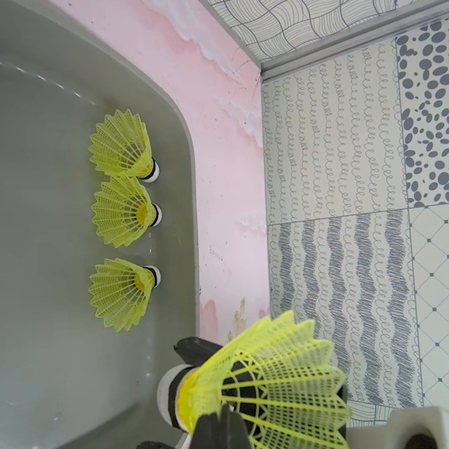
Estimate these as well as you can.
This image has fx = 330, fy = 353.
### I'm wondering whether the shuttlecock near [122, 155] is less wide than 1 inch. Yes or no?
no

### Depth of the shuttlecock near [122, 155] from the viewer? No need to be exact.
34 centimetres

